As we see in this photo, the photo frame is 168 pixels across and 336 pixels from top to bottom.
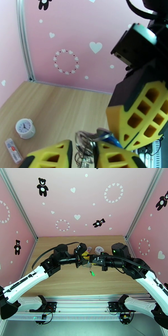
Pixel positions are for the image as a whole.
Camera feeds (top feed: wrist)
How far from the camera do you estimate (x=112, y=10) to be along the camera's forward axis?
19.08 inches

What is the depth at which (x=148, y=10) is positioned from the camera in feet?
1.38

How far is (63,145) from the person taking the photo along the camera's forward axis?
0.08 metres

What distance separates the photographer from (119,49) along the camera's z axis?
0.10 meters

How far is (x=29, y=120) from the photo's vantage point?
465 mm

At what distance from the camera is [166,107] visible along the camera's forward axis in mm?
78

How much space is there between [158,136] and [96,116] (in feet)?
1.58

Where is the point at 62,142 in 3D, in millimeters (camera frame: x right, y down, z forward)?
(-16, 44, 81)

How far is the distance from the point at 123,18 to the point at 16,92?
2.512ft

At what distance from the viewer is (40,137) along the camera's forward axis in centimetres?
44.3

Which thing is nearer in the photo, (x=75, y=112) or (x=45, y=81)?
(x=75, y=112)

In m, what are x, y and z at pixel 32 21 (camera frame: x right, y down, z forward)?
(-0.316, -0.393, 0.604)

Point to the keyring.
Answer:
(85, 144)

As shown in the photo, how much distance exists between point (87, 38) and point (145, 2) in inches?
20.71

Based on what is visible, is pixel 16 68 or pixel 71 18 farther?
pixel 16 68

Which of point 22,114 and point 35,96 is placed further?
point 35,96

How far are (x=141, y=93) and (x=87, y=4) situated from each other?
585 mm

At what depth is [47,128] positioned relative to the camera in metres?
0.48
